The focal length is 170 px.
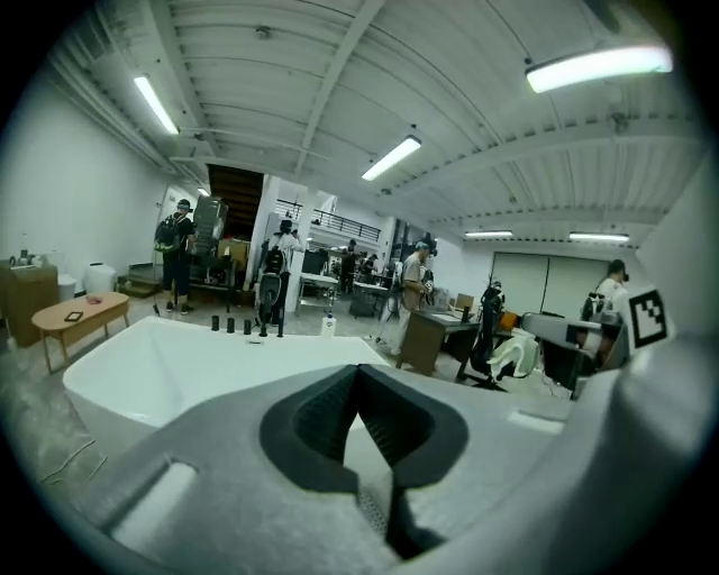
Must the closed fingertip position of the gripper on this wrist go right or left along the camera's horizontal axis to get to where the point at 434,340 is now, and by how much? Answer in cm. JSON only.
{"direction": "right", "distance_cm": 69.4}

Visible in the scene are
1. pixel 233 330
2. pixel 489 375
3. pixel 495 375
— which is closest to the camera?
pixel 233 330

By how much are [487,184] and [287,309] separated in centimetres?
412.6

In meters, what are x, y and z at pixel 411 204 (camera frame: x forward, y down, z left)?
(3.684, -1.839, -1.234)

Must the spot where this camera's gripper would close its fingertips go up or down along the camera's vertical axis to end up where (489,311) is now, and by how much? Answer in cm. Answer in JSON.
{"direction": "down", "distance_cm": 22.3}

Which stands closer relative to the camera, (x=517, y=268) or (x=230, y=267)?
(x=230, y=267)

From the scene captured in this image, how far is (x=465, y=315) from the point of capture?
1579 mm

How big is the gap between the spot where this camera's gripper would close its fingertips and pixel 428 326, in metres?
1.623

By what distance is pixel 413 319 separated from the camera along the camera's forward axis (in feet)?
5.605

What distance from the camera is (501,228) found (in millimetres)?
3324

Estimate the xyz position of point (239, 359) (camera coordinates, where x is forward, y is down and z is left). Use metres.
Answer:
(0.701, 0.382, 0.592)

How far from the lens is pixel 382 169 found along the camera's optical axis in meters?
2.045

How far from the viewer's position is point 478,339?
5.094ft

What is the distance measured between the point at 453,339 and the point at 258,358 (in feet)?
6.782

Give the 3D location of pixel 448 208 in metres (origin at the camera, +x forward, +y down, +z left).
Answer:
(3.345, -1.669, -1.994)

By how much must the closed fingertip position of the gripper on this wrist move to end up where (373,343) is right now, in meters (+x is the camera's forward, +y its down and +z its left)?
(2.413, 0.870, -0.215)

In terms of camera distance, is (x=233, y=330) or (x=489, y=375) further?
(x=489, y=375)

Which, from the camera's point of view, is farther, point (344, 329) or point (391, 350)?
point (344, 329)

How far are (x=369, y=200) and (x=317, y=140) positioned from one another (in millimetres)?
1766

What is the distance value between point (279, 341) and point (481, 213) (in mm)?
4267

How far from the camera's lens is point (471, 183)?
2243mm

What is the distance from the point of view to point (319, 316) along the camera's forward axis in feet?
10.859

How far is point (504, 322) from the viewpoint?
379.7 cm

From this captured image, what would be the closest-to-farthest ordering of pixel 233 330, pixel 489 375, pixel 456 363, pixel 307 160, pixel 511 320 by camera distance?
pixel 233 330, pixel 489 375, pixel 456 363, pixel 307 160, pixel 511 320

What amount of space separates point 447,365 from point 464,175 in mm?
2842

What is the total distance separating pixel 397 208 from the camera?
3883 mm

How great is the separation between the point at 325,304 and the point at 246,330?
254.4cm
